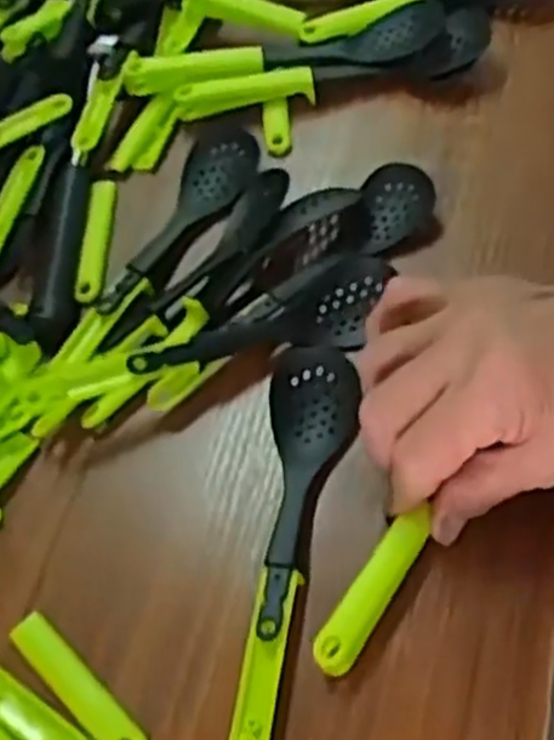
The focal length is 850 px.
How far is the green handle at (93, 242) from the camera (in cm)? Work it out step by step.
Edge pixels: (106, 179), (86, 304)
Actual span ≈ 6.6 cm
Apparent span = √((106 − 86)² + (304 − 179)²) = 127 px
Distance from the camera = focal length × actual span / apparent span = 850 × 6.6 / 127 = 44.2 cm
